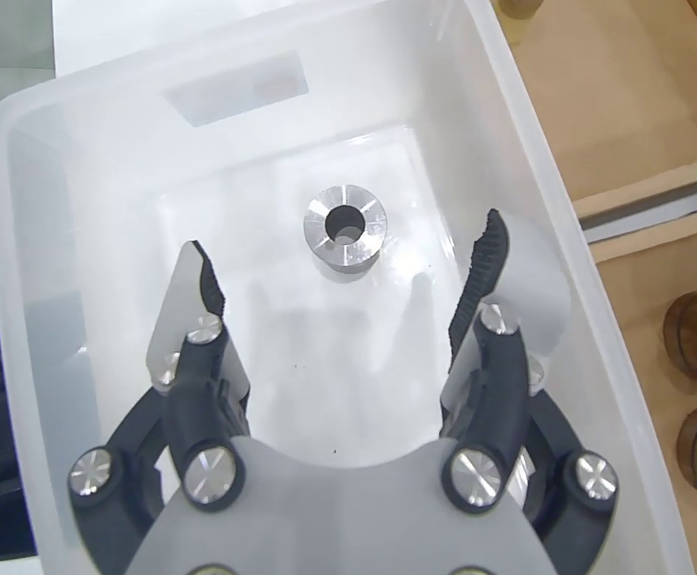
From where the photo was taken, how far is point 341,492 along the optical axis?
6.1cm

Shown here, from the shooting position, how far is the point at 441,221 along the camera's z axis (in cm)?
20.5

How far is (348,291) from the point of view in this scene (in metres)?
0.209

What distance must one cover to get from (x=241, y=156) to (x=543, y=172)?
0.167m

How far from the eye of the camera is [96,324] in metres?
0.172

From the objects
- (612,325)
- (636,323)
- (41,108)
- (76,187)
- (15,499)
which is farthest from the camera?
(15,499)

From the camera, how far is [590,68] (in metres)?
0.197

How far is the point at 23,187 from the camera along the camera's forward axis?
13.0cm

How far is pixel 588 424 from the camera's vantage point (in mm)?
124

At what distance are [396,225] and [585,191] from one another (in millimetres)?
115

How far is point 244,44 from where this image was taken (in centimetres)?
12.3

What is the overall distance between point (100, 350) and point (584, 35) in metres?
0.337

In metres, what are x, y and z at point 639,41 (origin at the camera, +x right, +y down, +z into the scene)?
(0.193, -0.160, 0.194)

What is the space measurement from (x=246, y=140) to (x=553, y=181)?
0.157 m

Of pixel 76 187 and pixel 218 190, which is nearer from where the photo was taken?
pixel 76 187

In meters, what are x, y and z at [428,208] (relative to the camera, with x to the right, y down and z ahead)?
(0.047, -0.047, 0.206)

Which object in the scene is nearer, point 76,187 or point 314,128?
point 76,187

